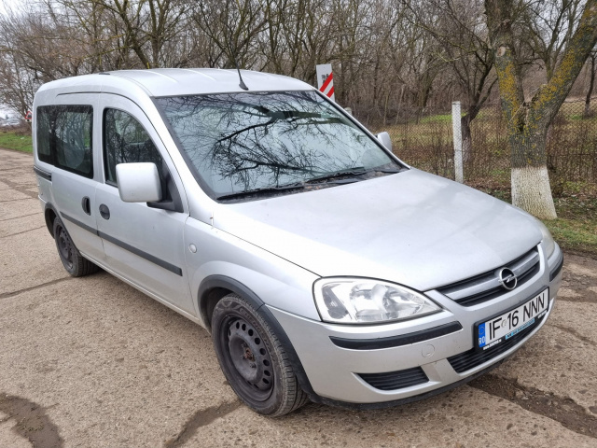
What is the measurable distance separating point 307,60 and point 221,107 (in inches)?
578

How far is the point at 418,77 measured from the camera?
2111 centimetres

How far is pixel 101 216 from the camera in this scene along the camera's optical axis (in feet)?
12.4

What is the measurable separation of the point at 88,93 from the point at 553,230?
4.88 m

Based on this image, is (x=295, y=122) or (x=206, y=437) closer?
(x=206, y=437)

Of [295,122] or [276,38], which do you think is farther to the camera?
[276,38]

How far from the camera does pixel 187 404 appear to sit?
284cm

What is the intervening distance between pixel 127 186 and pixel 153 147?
42 cm

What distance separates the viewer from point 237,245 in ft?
8.30

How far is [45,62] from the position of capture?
21.0m

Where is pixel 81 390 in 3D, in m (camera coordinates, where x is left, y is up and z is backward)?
(1.33, -1.02, -3.06)

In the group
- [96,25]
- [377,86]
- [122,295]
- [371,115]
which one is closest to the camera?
[122,295]

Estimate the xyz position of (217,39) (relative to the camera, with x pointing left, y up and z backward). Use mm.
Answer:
(2665, 6091, -16402)

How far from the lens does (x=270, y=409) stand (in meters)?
2.57

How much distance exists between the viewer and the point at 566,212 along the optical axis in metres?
6.37

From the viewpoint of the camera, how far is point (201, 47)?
1741 cm

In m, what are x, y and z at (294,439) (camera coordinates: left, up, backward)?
(0.02, -1.08, -2.49)

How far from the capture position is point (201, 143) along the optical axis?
9.96ft

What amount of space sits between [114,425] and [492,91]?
12.7m

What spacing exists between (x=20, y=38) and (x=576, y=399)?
21883mm

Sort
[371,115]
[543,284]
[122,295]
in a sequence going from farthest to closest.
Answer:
[371,115], [122,295], [543,284]

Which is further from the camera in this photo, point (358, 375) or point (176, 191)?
point (176, 191)

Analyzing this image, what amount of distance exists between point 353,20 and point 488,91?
329 inches
